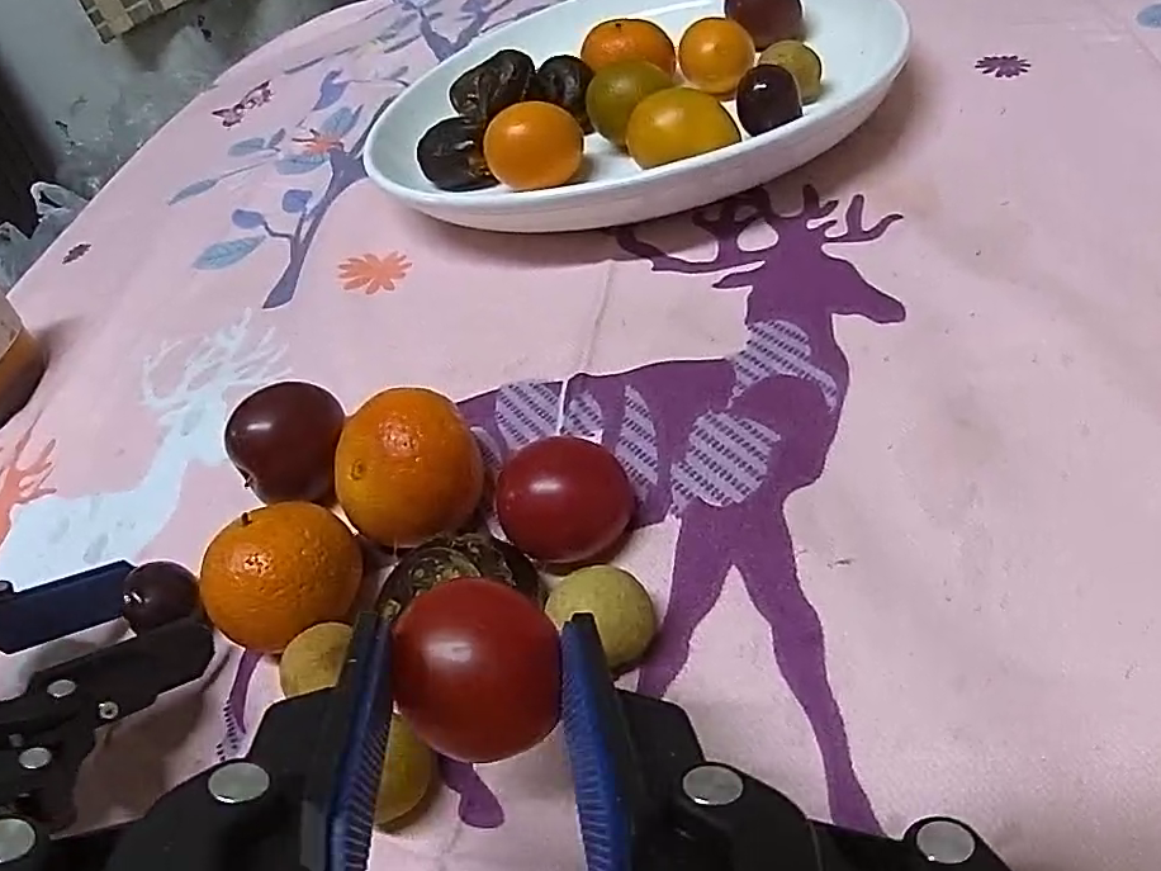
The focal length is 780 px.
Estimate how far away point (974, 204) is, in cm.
21.2
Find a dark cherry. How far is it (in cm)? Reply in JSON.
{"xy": [764, 100], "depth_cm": 24.8}
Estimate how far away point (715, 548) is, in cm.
17.5
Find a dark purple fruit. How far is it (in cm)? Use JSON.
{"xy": [285, 426], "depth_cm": 22.7}
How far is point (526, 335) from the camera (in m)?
0.256
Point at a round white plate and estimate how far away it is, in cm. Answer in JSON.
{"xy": [856, 25], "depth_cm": 29.6}
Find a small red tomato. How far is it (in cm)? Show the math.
Position in the image: (560, 495)
Edge pixels: (501, 523), (626, 476)
Size in the image = √((626 - 501)² + (523 - 476)²) = 134 px
Physical size ≈ 3.1 cm
Distance = focal length · physical size / size in the image = 780 · 3.1 / 134 = 18.0 cm
